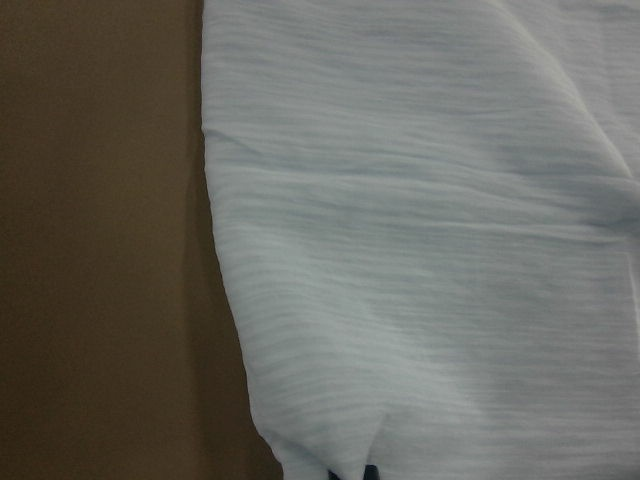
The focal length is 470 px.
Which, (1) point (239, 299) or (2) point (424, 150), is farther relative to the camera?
(2) point (424, 150)

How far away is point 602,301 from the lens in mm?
211

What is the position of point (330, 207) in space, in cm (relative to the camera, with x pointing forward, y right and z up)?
(19.3, 0.4, 1.5)

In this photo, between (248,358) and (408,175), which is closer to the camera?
(248,358)

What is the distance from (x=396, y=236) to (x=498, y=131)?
0.241 ft

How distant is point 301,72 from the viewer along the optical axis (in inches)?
8.26

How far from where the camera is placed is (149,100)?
201mm

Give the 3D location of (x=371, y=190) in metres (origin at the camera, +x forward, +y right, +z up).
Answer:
(0.198, 0.022, 0.022)

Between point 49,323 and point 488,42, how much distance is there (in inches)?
9.19

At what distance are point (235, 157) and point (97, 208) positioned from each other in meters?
0.059

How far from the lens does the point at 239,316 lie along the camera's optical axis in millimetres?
169

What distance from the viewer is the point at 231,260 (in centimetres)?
17.5

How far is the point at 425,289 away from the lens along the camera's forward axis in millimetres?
197

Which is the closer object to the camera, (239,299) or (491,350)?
(239,299)

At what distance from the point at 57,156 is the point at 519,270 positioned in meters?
0.202

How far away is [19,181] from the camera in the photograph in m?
0.184

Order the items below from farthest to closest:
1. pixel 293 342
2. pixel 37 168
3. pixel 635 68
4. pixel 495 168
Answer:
pixel 635 68 → pixel 495 168 → pixel 37 168 → pixel 293 342

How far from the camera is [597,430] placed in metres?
0.197

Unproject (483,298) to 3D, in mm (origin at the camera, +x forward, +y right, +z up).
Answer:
(201, 70, -24)

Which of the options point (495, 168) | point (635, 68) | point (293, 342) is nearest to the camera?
point (293, 342)

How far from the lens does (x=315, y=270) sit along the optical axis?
181mm

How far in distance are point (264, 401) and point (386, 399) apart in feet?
0.141

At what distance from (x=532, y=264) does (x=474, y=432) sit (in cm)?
7.8
